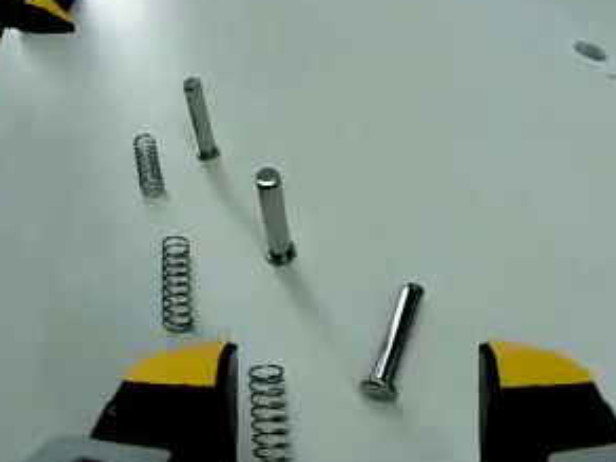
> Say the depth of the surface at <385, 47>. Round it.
39 centimeters
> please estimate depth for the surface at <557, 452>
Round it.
6 centimeters
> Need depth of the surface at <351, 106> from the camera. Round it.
33 centimeters
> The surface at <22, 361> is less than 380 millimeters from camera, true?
Yes
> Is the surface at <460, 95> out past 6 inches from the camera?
Yes
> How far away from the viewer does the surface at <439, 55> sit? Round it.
37 centimeters
